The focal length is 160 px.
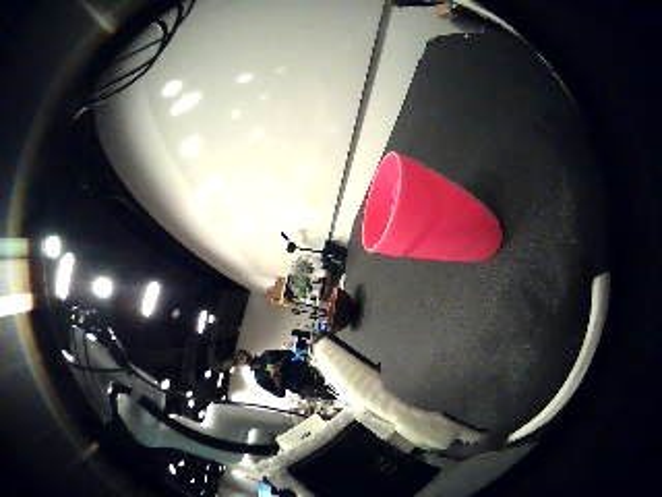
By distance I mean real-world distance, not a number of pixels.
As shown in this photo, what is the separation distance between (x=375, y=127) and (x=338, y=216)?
2.208ft

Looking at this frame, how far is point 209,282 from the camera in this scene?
388.7 centimetres

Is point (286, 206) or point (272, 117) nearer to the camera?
point (272, 117)

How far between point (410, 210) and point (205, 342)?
19.463 feet

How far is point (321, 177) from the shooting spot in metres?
0.86

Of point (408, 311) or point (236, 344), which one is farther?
point (236, 344)

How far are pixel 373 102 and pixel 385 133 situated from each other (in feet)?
0.47

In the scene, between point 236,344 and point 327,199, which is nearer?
point 327,199

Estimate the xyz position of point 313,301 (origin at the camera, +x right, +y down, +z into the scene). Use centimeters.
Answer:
(-20.9, 73.4, 197.7)

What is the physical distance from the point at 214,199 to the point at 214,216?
31.9 centimetres

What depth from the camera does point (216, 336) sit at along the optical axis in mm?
4053

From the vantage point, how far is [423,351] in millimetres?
181

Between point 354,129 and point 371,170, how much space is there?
0.23 m

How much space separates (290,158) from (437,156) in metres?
0.73

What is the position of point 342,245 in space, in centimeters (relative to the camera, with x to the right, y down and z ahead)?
(12.2, 0.9, 151.5)

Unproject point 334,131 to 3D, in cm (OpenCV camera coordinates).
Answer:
(2.0, -49.9, 60.8)

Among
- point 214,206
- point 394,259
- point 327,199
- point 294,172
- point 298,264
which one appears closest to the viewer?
point 394,259

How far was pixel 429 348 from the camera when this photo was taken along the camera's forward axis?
0.561 feet

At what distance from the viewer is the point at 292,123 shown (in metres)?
0.59

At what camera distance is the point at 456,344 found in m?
0.13

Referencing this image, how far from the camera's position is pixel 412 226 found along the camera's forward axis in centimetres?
8.9

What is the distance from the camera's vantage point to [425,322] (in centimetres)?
20.1

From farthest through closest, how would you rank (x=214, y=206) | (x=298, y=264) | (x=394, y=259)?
(x=298, y=264) → (x=214, y=206) → (x=394, y=259)
